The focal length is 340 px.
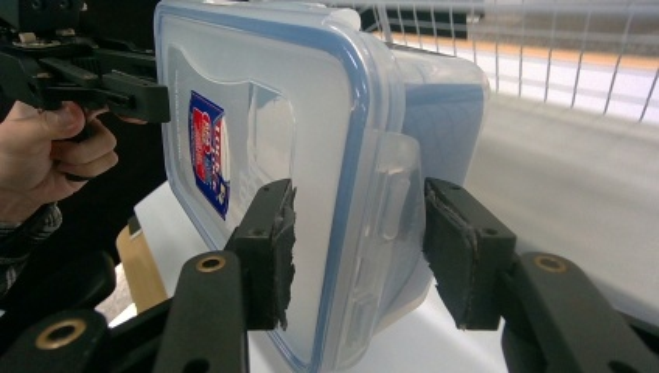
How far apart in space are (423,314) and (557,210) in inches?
5.11

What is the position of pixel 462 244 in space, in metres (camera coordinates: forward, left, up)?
(0.078, -0.031, -0.013)

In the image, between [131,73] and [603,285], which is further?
[131,73]

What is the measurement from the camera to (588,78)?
0.341 meters

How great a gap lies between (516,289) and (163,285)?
1.347ft

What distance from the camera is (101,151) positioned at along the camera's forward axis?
26.4 centimetres

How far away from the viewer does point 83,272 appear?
1.345 ft

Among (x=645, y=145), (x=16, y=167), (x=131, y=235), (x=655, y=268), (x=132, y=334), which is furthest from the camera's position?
(x=131, y=235)

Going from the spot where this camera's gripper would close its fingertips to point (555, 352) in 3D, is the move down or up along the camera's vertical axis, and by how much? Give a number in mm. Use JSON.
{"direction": "down", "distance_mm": 17}

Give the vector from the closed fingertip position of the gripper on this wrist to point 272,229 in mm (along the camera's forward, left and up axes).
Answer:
(-39, 21, -1)

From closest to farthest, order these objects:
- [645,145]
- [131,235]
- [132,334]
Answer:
[132,334]
[645,145]
[131,235]

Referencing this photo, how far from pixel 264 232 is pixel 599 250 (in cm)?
25.3

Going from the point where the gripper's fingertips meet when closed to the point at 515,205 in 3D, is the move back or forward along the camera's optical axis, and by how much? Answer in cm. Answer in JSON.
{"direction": "forward", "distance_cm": 16.0}

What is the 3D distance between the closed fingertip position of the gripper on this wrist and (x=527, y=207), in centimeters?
21.5

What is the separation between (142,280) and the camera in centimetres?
43.5

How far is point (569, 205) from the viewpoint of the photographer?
0.835 feet

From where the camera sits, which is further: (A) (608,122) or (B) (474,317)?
(A) (608,122)

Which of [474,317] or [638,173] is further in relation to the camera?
[638,173]

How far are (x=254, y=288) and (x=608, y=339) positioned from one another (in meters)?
0.061

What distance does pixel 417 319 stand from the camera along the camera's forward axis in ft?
0.848

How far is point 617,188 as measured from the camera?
0.249 meters

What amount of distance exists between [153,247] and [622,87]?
55.9cm

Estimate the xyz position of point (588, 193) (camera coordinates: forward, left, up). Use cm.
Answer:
(25.5, -19.8, -0.5)

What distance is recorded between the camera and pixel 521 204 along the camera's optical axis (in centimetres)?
27.1

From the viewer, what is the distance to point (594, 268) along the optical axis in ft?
0.726

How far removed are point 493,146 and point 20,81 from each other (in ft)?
1.171

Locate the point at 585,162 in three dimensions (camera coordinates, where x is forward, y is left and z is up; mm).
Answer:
(273, -210, 20)
